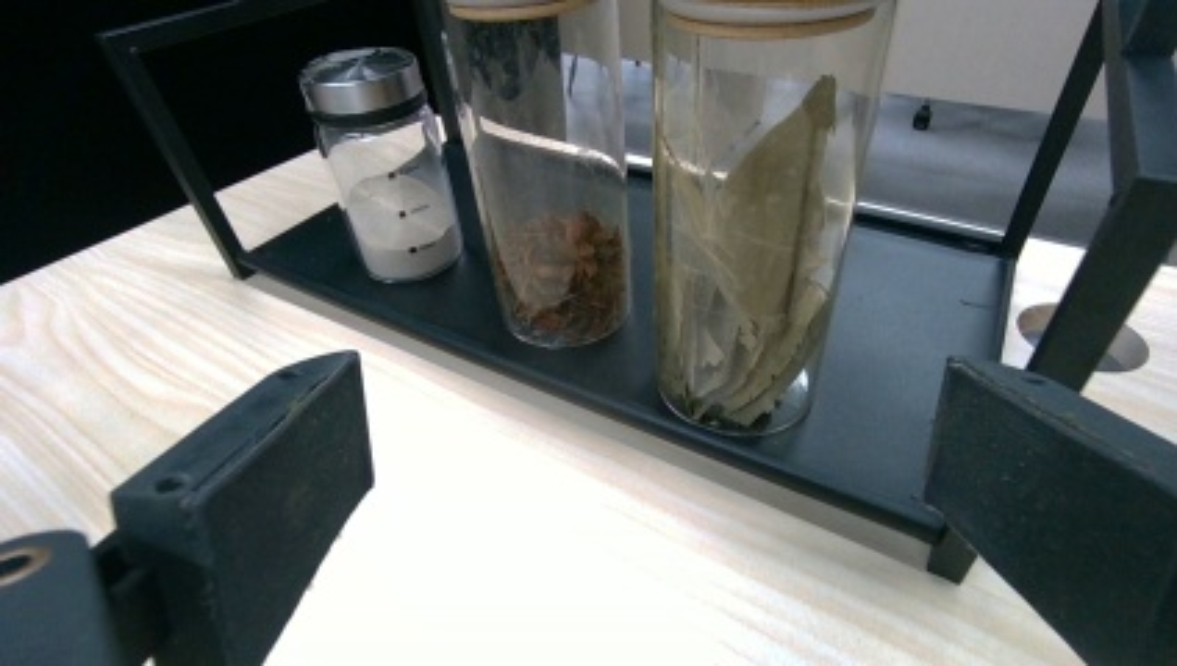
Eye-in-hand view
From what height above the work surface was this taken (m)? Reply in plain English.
The camera is at 0.191m.
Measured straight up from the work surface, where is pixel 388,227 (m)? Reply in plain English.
It's 0.044m up.
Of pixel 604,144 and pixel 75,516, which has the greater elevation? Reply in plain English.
Pixel 604,144 is higher.
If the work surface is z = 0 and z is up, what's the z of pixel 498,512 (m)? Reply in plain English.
It's 0.000m up.
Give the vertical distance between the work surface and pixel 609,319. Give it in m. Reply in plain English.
Its height is 0.018m.
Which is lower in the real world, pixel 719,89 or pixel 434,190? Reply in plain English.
It's pixel 434,190.
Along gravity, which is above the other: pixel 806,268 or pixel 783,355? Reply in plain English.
Pixel 806,268 is higher.
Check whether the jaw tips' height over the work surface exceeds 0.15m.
No.
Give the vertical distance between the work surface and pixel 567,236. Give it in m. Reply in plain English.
It's 0.067m up.
